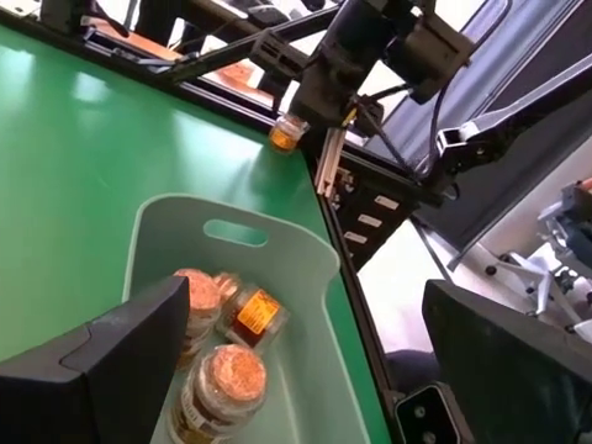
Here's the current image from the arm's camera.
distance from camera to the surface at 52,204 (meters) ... 0.289
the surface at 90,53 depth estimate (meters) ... 0.477
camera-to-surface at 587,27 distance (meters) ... 2.225
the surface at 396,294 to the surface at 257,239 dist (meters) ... 1.822
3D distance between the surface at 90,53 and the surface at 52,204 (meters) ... 0.281
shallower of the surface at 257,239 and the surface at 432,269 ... surface at 257,239
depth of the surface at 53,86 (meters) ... 0.401
